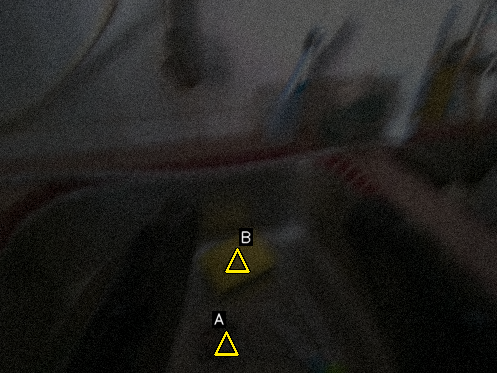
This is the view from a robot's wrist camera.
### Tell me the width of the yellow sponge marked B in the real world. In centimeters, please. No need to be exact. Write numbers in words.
ten centimetres

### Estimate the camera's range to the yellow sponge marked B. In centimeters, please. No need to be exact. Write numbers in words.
forty-five centimetres

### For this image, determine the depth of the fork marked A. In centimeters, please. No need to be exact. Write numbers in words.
thirty-eight centimetres

